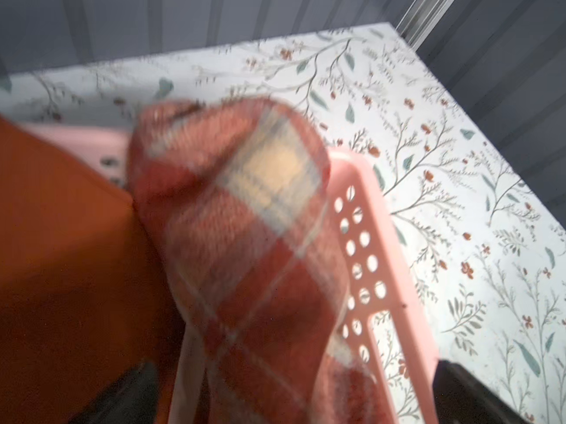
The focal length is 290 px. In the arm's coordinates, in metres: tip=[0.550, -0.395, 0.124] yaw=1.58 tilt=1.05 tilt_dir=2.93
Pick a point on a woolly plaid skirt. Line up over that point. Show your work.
Woolly plaid skirt: pixel (249, 241)
Going straight down, the gripper lands at: (282, 380)
Gap right in the image ≈ -0.017 m
Gap up in the image ≈ 0.044 m
Image right, in the arm's axes = (cos(yaw), sin(yaw)) = (cos(1.58), sin(1.58)) = (-0.009, 1.000)
Image up, in the arm's axes = (-sin(yaw), cos(yaw)) = (-1.000, -0.009)
Move = gap right × image right + gap up × image up = -0.017 × (-0.009, 1.000) + 0.044 × (-1.000, -0.009) = (-0.044, -0.017) m
Target = tip + move = (0.550, -0.395) + (-0.044, -0.017) = (0.506, -0.412) m
Distance to move = √((-0.044)² + (-0.017)²) = 0.047 m
Lined up before moving (within 0.02 m)? 0.047 ≥ 0.02, so no
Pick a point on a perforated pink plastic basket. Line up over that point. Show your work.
Perforated pink plastic basket: pixel (354, 164)
Going straight down, the gripper lands at: (282, 380)
Gap right in the image ≈ 0.051 m
Gap up in the image ≈ 0.114 m
Image right, in the arm's axes = (cos(yaw), sin(yaw)) = (cos(1.58), sin(1.58)) = (-0.009, 1.000)
Image up, in the arm's axes = (-sin(yaw), cos(yaw)) = (-1.000, -0.009)
Move = gap right × image right + gap up × image up = 0.051 × (-0.009, 1.000) + 0.114 × (-1.000, -0.009) = (-0.114, 0.050) m
Target = tip + move = (0.550, -0.395) + (-0.114, 0.050) = (0.436, -0.345) m
Distance to move = √((-0.114)² + 0.050²) = 0.124 m
Lined up before moving (within 0.02 m)? 0.124 ≥ 0.02, so no
